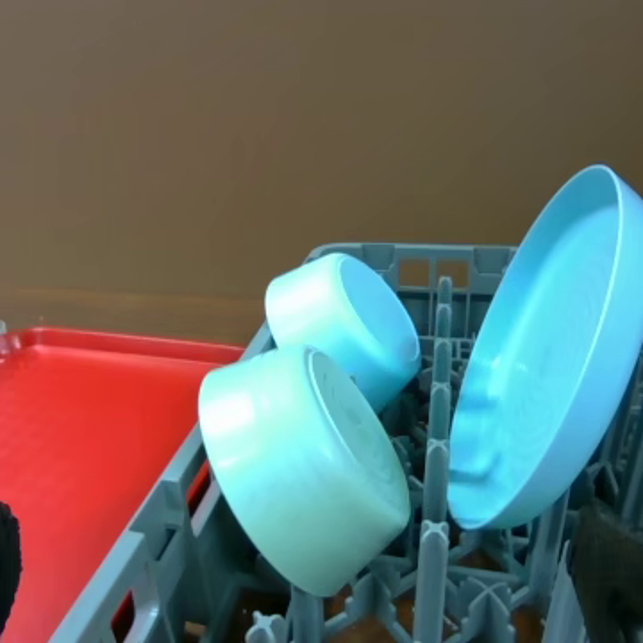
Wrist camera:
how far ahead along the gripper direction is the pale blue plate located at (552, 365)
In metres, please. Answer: Around 0.210 metres
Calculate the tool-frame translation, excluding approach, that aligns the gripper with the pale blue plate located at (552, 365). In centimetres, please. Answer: 14.2 centimetres to the right / 8.5 centimetres down
